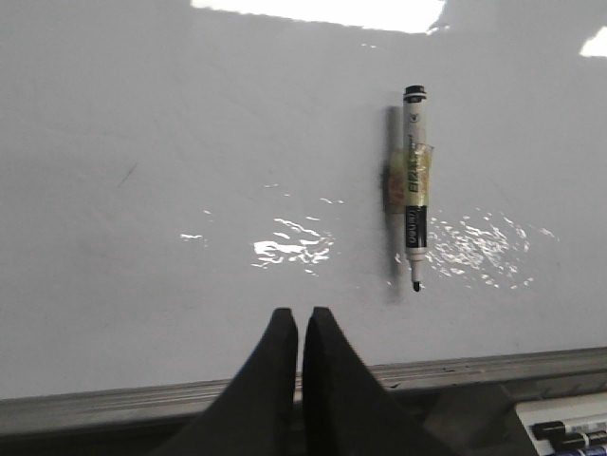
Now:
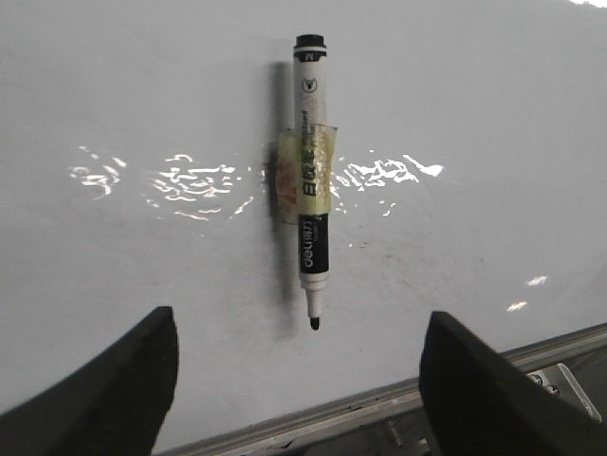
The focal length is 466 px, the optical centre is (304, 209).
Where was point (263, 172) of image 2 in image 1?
[378, 180]
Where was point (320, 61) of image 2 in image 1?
[421, 102]
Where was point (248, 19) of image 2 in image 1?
[372, 80]
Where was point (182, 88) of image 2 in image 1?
[329, 124]
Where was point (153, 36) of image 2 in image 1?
[313, 92]
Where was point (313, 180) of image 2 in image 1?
[416, 181]
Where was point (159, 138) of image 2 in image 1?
[314, 154]
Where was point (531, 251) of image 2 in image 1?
[605, 260]
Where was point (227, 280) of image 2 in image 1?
[352, 254]
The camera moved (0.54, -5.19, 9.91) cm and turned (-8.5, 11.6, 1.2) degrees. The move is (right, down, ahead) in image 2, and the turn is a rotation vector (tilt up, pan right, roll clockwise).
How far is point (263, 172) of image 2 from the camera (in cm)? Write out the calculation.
In image 1: (378, 180)
Lens distortion: small
Without the rotation = (378, 180) rotated by (8.5, -11.6, -1.2) degrees = (282, 109)
Shift in y = 109 - 172 = -63 px
Pixels from centre = 109 - 209 = -100 px
Depth = (focal length * move down - pixels from centre * move ahead) / shift = (466 * (-5.19) - (-100) * 9.91) / (-63) = (-2418.54 - (-991)) / (-63) = -1427.54 / (-63) = 22.7 cm
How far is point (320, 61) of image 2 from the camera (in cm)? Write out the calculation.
In image 1: (421, 102)
Lens distortion: small
Without the rotation = (421, 102) rotated by (8.5, -11.6, -1.2) degrees = (324, 29)
Shift in y = 29 - 61 = -32 px
Pixels from centre = 29 - 209 = -180 px
Depth = (focal length * move down - pixels from centre * move ahead) / shift = (466 * (-5.19) - (-180) * 9.91) / (-32) = (-2418.54 - (-1783.8)) / (-32) = -634.74 / (-32) = 19.8 cm
